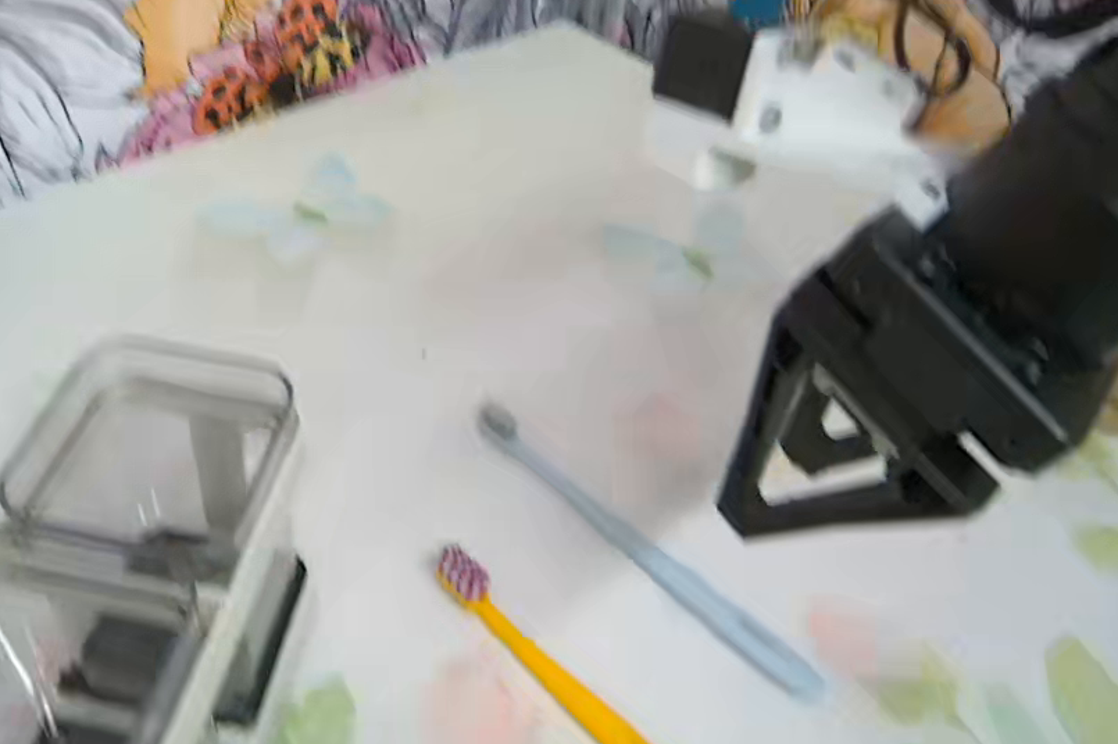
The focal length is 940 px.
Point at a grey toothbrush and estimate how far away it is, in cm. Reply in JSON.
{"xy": [686, 587], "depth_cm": 39.4}
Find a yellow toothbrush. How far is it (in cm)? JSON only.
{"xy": [464, 576], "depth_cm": 38.0}
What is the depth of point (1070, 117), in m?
0.209
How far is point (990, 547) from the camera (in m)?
0.419
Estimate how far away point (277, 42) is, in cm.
67.6
